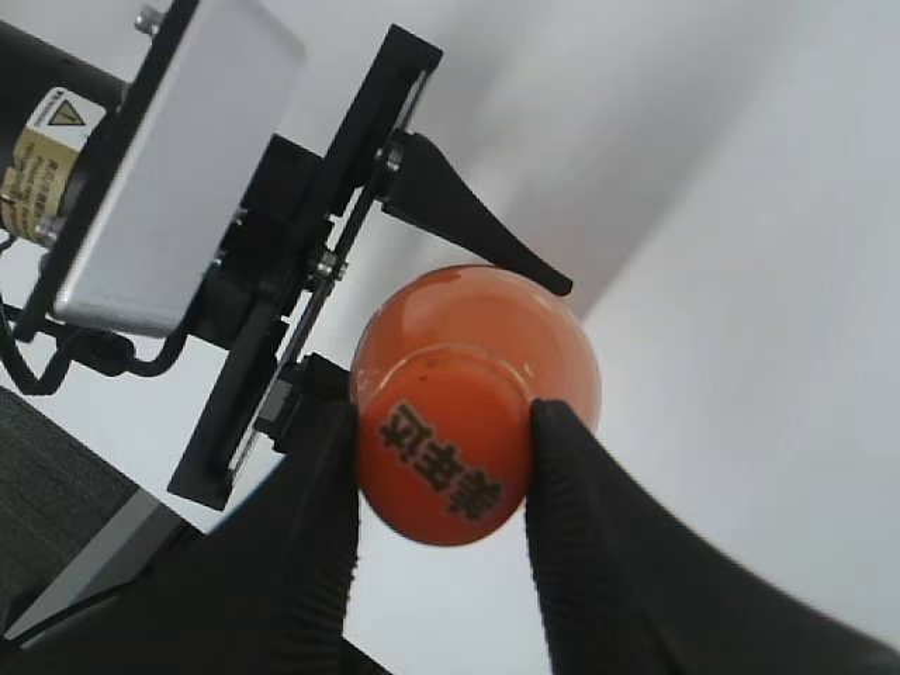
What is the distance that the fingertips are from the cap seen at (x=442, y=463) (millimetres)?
10 mm
